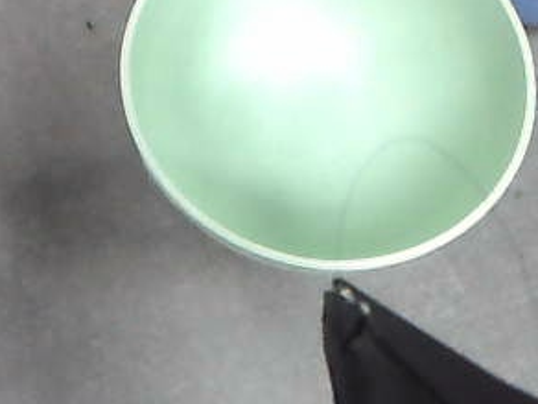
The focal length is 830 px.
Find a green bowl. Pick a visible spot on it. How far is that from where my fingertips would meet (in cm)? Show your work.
Where the fingertips would meet: pixel (161, 342), depth ≈ 12.3 cm
Green bowl: pixel (327, 65), depth ≈ 38.0 cm
Ahead = object depth − fingertip depth = 38.0 − 12.3 = 25.7 cm
Right of the fingertips ≈ 7.7 cm
Down from the fingertips ≈ -6.4 cm
Total distance = √(ahead² + right² + down²) = √(25.7² + 7.7² + (-6.4)²) = 27.6 cm
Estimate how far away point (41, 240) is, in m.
0.366
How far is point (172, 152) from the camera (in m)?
0.322
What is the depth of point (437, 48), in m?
0.344
